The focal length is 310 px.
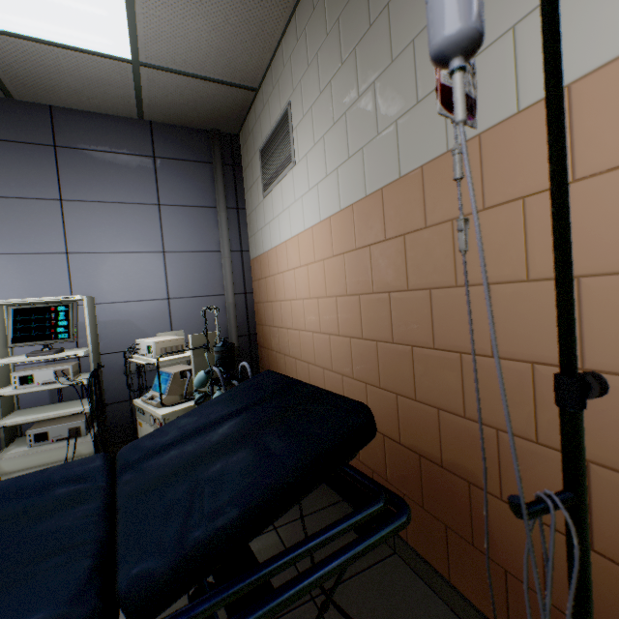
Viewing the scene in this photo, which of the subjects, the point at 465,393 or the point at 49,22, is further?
the point at 49,22

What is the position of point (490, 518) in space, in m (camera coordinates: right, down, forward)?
(0.66, 0.76, 1.12)

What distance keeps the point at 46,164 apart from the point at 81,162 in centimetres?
27

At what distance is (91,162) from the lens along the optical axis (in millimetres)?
2949

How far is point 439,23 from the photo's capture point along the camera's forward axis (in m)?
0.31

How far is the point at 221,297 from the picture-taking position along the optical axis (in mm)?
3469

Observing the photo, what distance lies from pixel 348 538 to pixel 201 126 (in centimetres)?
388

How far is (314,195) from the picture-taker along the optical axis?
2.09 metres

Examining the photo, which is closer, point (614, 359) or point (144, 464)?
point (614, 359)

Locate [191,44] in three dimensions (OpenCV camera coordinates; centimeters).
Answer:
(-87, -196, 228)

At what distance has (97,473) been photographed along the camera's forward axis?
102cm

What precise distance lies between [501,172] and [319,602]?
187cm

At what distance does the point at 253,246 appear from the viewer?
345 cm

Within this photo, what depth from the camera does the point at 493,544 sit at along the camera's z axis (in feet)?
3.67

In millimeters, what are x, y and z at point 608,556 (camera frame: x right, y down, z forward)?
(792, 654, 819)

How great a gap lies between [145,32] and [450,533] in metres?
3.46

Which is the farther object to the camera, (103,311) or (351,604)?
(103,311)

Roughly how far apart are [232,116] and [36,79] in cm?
158

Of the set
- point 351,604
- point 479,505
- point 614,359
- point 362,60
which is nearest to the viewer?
point 614,359

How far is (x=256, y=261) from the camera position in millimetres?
3400

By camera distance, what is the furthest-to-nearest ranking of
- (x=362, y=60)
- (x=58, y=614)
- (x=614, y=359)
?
(x=362, y=60) → (x=614, y=359) → (x=58, y=614)

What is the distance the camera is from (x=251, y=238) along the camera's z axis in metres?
3.49

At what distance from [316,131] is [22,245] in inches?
108
